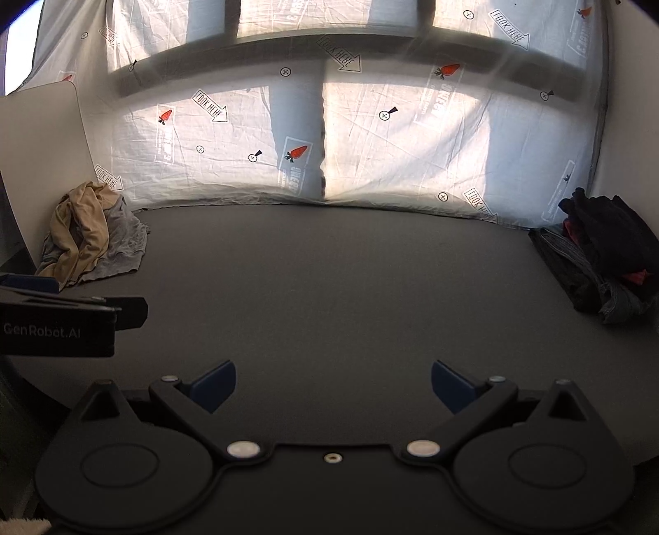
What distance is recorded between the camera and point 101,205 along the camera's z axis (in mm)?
689

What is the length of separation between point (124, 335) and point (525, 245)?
95.5cm

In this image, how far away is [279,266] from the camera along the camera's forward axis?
62.0cm

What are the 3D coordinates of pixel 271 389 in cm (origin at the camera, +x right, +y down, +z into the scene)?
(-8.5, 13.4, 38.0)

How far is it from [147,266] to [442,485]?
0.746 metres

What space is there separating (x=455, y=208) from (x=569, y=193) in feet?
1.284

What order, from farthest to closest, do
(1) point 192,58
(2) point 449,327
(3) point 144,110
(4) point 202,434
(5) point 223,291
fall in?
(3) point 144,110 → (1) point 192,58 → (5) point 223,291 → (2) point 449,327 → (4) point 202,434

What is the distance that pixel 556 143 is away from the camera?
653mm

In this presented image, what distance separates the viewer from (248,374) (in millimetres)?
396

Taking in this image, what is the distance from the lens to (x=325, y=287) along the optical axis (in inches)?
22.19

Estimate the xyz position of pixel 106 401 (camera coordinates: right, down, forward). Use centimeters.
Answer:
(-6.9, 3.4, 6.8)

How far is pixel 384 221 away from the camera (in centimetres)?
80.6

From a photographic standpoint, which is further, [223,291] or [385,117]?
[385,117]

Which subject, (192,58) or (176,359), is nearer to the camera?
(176,359)

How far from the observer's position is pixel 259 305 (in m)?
0.515

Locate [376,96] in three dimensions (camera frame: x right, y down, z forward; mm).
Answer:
(104, -498, 691)

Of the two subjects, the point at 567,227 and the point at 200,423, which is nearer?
the point at 200,423

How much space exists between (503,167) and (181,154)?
100.6cm

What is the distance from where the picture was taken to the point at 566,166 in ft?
2.214

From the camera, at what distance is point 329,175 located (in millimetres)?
848

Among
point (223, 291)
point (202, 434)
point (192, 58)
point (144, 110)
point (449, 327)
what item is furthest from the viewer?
point (144, 110)

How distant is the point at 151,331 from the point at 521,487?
54.5 centimetres

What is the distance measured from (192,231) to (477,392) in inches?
32.83
